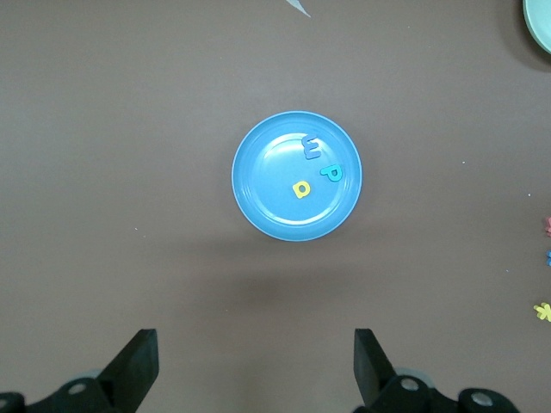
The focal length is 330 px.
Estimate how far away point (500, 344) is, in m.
0.567
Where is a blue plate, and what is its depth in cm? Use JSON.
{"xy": [297, 165], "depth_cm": 52.2}
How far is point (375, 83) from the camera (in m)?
0.510
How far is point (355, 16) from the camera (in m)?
0.496
